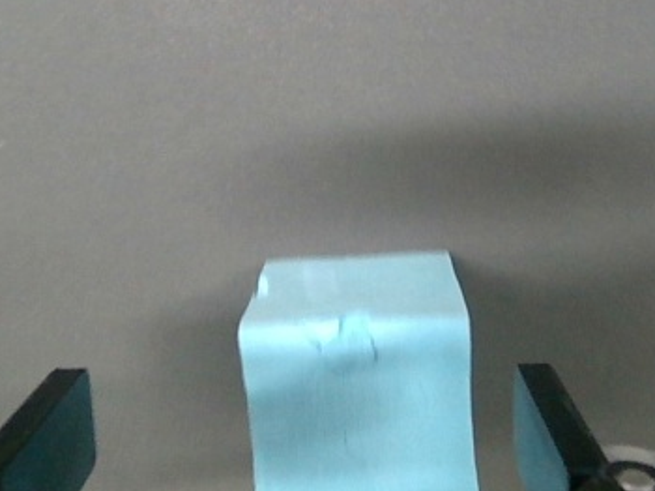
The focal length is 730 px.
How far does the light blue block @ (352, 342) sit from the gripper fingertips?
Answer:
2.3 cm.
